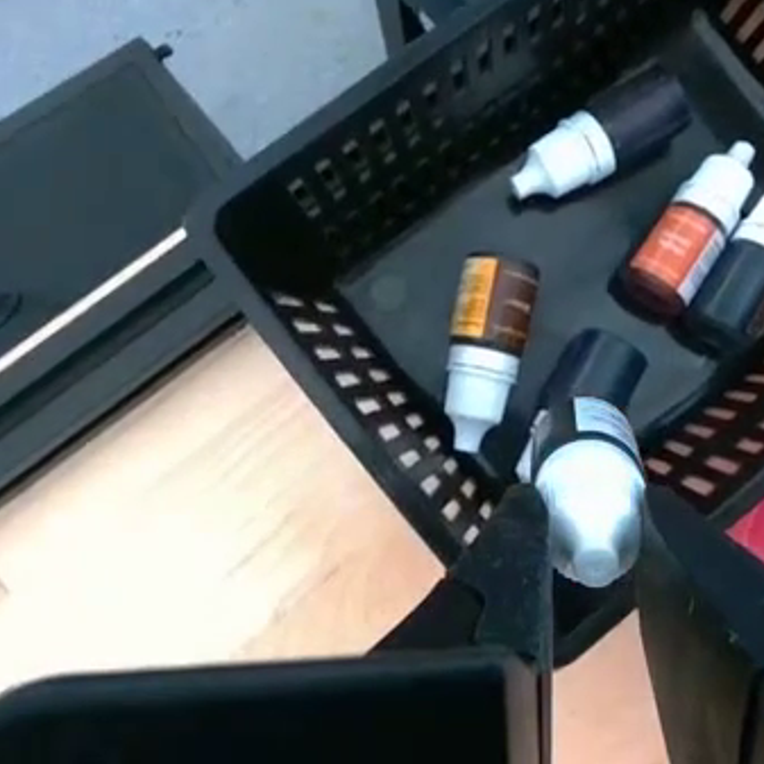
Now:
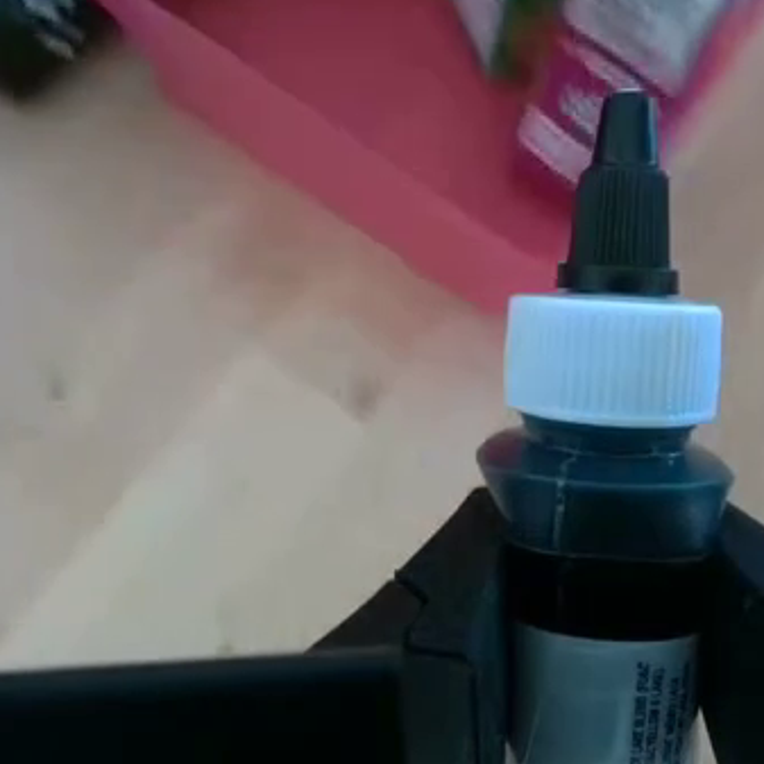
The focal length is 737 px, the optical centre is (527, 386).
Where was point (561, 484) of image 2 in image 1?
moved
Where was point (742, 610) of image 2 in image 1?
on the gripper
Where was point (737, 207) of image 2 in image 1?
out of view
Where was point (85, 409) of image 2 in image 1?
out of view
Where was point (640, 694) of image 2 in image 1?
moved
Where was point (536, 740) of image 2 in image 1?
moved
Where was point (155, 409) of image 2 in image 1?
out of view
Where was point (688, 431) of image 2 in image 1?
out of view
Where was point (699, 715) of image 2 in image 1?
on the gripper
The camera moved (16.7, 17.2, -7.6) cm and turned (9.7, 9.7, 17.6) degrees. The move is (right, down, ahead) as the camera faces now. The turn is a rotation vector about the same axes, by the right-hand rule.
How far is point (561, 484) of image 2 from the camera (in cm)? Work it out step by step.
Match in image 1: it moved, so can't triangulate
Depth by eye ≈ 8.0 cm
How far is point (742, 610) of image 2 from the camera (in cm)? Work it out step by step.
Match in image 1: it moves with the camera, so can't triangulate
Depth by eye ≈ 7.5 cm
